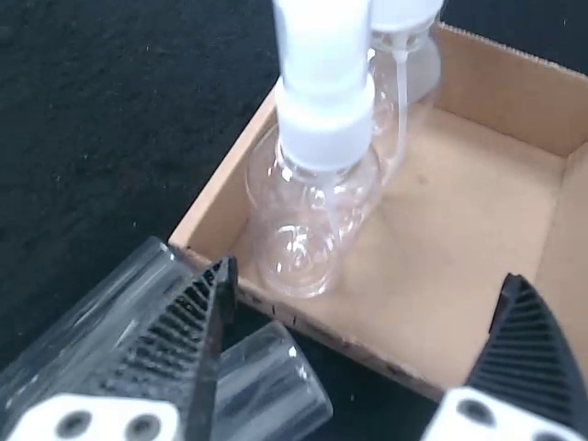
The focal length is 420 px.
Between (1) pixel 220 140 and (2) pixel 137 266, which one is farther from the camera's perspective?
(1) pixel 220 140

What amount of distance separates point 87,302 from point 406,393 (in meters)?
0.153

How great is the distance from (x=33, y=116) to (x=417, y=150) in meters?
0.225

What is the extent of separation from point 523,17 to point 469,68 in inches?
3.82

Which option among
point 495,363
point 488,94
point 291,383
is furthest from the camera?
point 488,94

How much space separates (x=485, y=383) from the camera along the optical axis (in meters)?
0.083

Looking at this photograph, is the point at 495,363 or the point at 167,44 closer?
the point at 495,363

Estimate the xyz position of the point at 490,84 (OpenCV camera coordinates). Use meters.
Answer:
(0.109, -0.073, 0.228)

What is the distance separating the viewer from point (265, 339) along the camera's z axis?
0.633 feet

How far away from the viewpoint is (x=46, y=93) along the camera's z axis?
254 millimetres

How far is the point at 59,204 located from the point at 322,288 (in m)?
0.146

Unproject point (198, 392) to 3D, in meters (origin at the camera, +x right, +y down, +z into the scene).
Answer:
(-0.019, 0.037, 0.089)

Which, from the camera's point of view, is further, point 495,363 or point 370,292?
point 370,292

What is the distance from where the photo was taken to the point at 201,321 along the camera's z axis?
107 mm

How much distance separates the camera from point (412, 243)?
217 mm

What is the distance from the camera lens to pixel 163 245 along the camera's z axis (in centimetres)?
21.1

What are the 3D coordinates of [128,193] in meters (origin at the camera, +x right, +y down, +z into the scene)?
(-0.087, -0.013, 0.226)

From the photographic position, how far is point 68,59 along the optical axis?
0.868 ft

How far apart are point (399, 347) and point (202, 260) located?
0.100 m

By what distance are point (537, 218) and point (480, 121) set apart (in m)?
0.064

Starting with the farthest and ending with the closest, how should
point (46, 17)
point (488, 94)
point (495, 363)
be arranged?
point (46, 17) > point (488, 94) > point (495, 363)

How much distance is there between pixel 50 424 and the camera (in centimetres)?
7.1

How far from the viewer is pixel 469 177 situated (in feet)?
0.766
